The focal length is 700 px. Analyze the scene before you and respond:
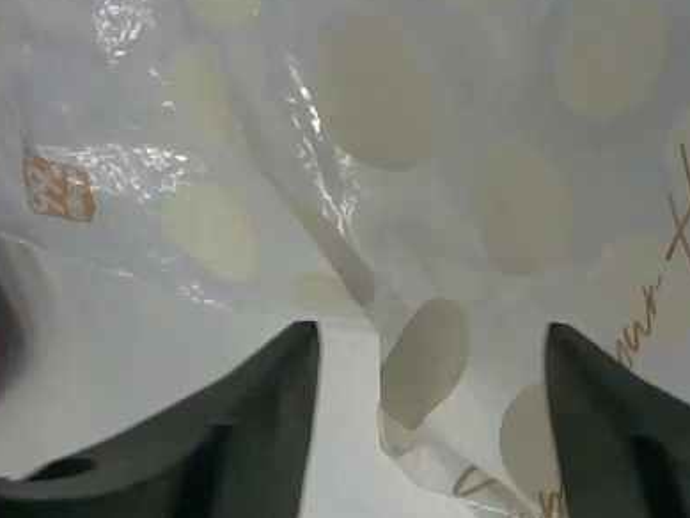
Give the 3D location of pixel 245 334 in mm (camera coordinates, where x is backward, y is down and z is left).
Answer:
(-272, 29, 37)

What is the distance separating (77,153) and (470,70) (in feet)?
0.516

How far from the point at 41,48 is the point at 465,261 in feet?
0.592

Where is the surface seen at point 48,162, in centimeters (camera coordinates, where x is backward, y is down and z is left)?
(-29.0, -3.8, 11.6)

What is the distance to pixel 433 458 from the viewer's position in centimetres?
24.8

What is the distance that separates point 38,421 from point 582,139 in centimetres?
26.0

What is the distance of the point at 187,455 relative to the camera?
83mm

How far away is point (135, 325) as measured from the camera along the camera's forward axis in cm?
29.3

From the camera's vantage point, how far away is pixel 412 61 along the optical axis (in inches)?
8.87

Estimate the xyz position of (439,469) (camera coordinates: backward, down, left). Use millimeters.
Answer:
(-247, 75, -34)

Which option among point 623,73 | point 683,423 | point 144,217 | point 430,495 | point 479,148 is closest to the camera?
point 683,423

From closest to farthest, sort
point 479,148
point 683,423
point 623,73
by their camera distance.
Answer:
point 683,423
point 623,73
point 479,148

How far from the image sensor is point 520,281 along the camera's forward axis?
8.89 inches

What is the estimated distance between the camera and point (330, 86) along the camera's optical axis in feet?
0.776

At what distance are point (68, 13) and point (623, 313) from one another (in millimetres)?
226

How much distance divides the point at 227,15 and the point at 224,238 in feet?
0.259

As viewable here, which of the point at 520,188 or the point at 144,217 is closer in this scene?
the point at 520,188

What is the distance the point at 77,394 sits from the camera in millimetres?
311

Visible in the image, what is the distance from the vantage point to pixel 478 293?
23.2 cm

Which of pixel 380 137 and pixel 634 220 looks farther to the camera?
pixel 380 137

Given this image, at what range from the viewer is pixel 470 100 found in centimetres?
22.1

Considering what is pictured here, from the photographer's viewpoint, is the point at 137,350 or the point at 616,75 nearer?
the point at 616,75
